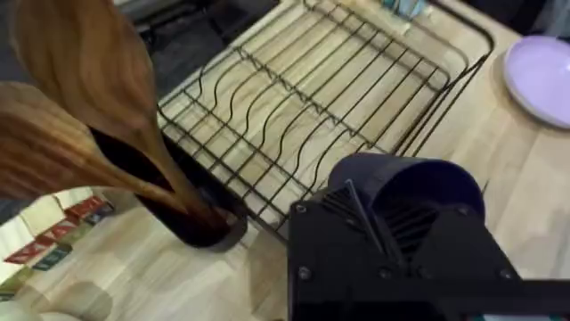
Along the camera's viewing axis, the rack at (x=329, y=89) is 19.1in out.
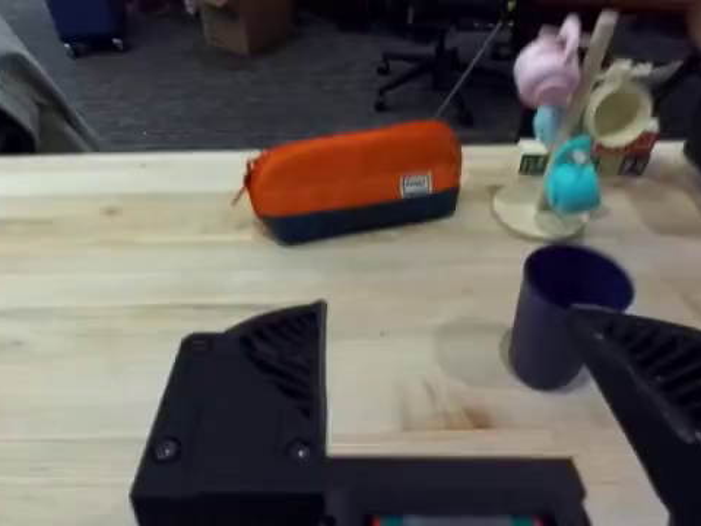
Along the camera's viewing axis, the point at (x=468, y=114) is 99.4in out.
